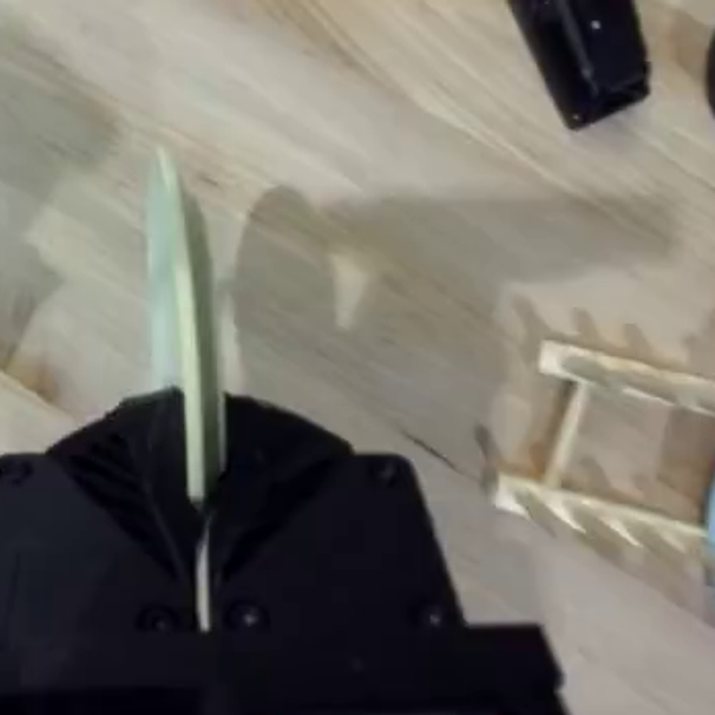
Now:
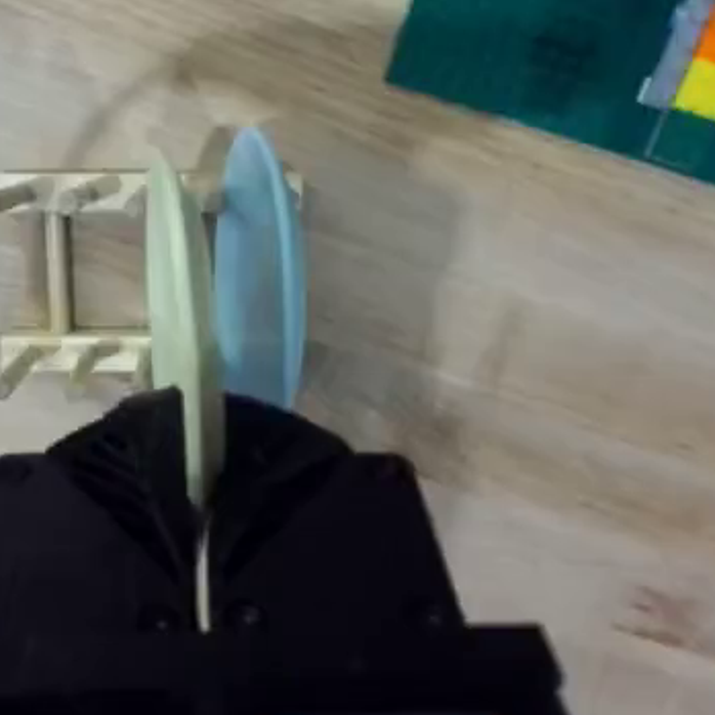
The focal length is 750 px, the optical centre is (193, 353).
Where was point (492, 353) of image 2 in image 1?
out of view
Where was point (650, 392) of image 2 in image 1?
out of view
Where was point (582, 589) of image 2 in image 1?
out of view
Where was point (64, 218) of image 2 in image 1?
[590, 391]
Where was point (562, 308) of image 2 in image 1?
out of view
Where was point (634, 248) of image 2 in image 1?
out of view
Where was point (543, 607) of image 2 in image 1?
out of view
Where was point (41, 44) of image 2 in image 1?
[612, 242]
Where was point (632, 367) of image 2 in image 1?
out of view
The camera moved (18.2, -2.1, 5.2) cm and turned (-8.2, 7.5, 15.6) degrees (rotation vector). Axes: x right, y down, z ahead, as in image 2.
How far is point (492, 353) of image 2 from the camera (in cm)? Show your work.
Same point in image 1: out of view, so can't triangulate
Depth ≈ 33.3 cm
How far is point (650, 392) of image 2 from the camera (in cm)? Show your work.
Same point in image 1: out of view, so can't triangulate
Depth ≈ 33.7 cm
